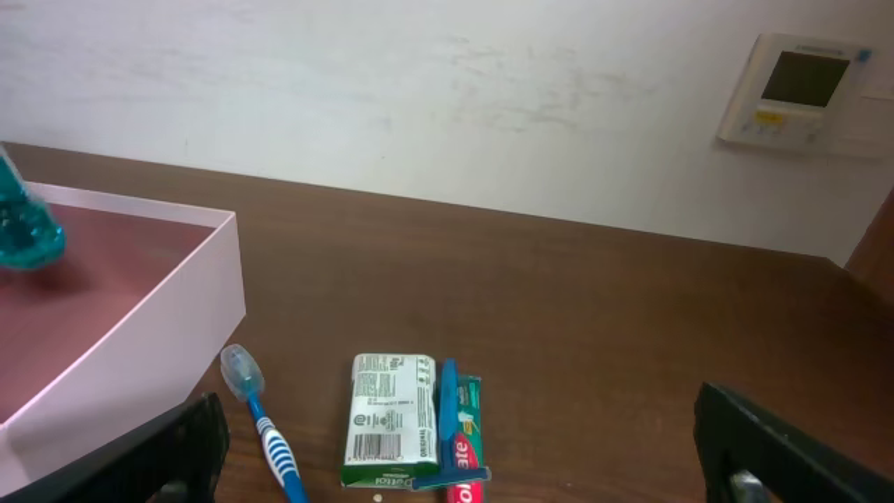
Prompt: Horizontally speaking, is the blue toothbrush at pixel <240, 370> right of the tool tip?
Response: no

Prompt: Would moving the gripper 62mm in its pointing direction leave it still before the toothpaste tube at pixel <470, 425>?
Response: yes

Prompt: camera image wise should i go up or down to be aiming at the toothpaste tube at pixel <470, 425>
Response: down

